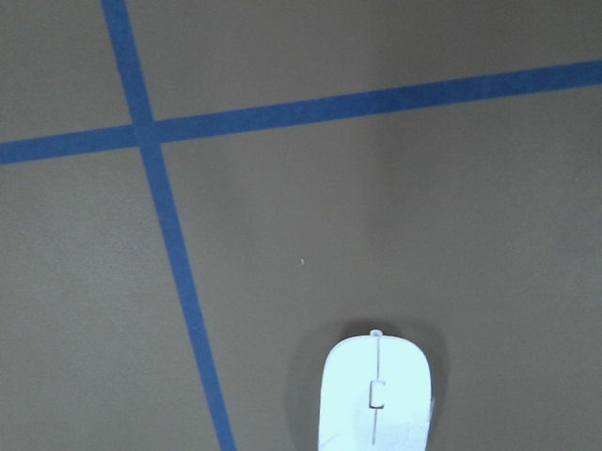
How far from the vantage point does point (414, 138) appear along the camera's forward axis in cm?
19.9

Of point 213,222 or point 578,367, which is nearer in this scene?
point 213,222

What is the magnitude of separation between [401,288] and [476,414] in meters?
0.10

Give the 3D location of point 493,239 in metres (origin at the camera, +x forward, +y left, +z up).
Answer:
(0.218, -0.096, -0.006)

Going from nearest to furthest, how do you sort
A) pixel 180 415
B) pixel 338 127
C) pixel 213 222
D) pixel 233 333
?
1. pixel 338 127
2. pixel 213 222
3. pixel 233 333
4. pixel 180 415

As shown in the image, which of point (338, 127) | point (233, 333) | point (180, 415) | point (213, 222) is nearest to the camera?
point (338, 127)

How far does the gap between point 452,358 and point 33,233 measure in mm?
235

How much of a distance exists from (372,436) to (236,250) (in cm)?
12.6

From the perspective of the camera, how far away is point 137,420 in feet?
0.89

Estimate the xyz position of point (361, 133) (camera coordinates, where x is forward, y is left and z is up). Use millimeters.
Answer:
(199, -28, 43)

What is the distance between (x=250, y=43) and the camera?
185mm

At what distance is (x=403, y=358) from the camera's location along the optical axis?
22.9 cm

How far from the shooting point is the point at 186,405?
0.27 m

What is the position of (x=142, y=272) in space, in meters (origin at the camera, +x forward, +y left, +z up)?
(0.229, 0.083, -0.023)

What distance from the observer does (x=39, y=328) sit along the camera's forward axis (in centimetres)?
24.4

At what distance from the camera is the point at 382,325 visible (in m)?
0.24

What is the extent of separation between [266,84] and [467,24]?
0.284 ft

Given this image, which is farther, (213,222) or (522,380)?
(522,380)

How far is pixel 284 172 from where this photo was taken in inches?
8.15

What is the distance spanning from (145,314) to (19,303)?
70 mm

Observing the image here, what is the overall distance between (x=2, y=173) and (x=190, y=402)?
0.16 m

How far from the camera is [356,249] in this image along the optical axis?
0.22 meters

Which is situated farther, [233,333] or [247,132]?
[233,333]
